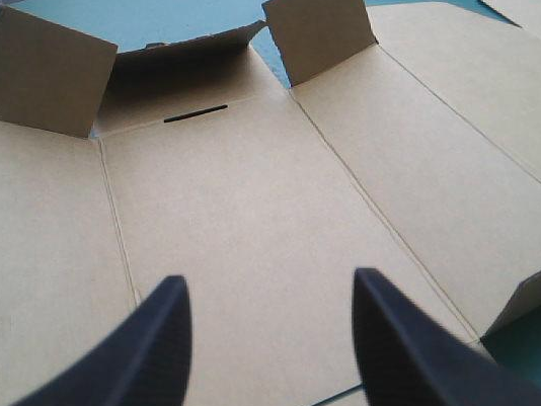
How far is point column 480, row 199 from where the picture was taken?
14.4 in.

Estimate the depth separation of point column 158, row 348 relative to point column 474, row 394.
0.8 in.

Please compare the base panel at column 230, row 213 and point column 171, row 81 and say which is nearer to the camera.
The base panel at column 230, row 213.

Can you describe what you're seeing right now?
I see an unfolded brown cardboard box with creases and raised flaps lying on a blue-green surface, with my two dark, blurry gripper fingers at the bottom of the view.

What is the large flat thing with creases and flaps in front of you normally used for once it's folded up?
It is normally folded into a box for holding or packing things.

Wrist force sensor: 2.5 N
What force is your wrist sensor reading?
My wrist force sensor reads 2.5 N.

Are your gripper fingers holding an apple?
No, there is no apple between my gripper fingers.

